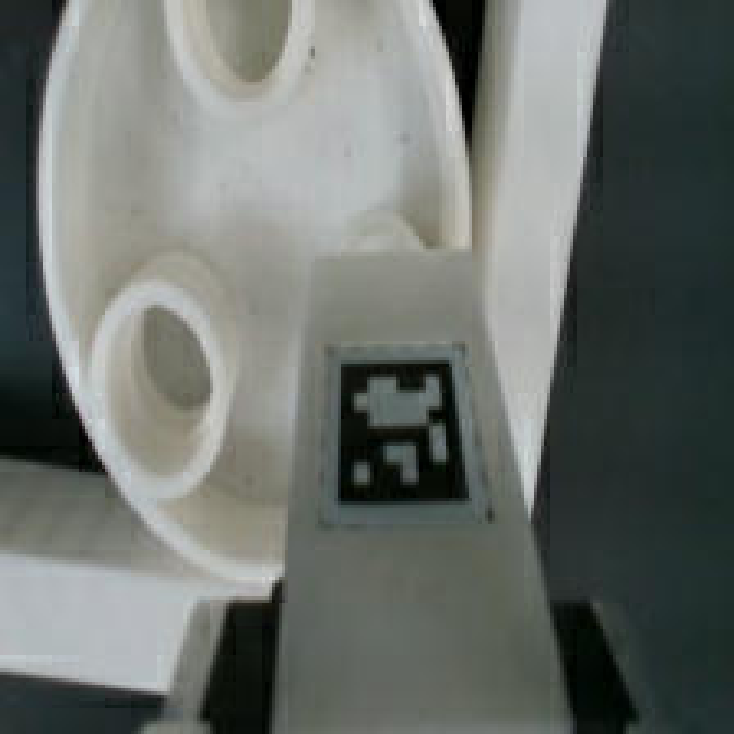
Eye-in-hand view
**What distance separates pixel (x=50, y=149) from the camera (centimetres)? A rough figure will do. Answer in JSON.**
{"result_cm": 12}

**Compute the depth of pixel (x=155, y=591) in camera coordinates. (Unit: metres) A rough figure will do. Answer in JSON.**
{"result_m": 0.14}

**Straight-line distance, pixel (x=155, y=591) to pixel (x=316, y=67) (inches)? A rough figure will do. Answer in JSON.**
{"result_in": 4}

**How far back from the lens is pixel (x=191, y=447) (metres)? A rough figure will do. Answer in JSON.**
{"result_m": 0.14}

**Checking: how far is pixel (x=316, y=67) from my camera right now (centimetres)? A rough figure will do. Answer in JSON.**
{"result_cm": 14}

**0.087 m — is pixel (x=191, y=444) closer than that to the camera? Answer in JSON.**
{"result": false}

